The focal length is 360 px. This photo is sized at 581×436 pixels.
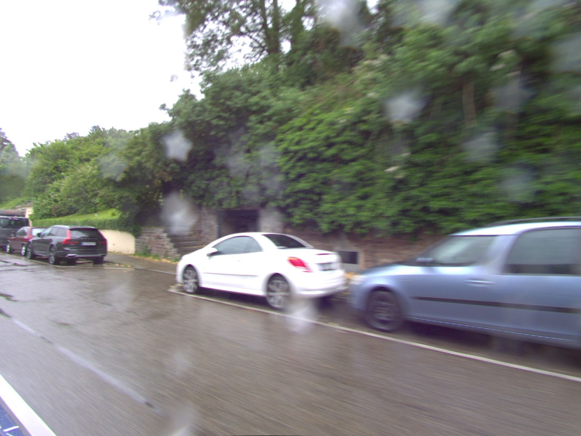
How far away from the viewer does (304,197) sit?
1084 cm

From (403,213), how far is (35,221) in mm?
27507

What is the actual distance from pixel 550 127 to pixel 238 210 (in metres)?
9.23

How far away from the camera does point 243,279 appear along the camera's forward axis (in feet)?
22.4

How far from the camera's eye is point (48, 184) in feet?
116

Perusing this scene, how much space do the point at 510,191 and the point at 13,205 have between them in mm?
51111

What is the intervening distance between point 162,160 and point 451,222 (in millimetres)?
10611

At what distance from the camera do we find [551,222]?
7595 millimetres

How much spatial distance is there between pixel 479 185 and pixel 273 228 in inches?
254

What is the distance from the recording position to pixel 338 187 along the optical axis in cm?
1027

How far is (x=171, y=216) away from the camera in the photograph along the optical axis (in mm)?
17817

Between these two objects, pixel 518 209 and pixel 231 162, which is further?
pixel 231 162

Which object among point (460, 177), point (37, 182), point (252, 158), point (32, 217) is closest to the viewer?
point (460, 177)

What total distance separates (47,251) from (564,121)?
16.3 meters

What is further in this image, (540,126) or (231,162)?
(231,162)

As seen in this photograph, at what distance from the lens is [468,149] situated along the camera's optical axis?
27.2ft

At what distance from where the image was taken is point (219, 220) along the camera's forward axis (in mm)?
15095

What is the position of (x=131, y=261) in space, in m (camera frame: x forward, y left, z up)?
(16.95, 7.63, -2.01)

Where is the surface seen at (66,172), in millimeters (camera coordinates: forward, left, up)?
(36389, 23343, 4611)

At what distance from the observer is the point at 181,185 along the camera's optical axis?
14815 millimetres

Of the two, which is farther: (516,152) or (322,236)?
(322,236)

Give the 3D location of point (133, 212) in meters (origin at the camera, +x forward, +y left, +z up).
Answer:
(17.33, 7.73, 0.28)

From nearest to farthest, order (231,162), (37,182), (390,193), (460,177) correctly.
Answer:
(460,177) < (390,193) < (231,162) < (37,182)
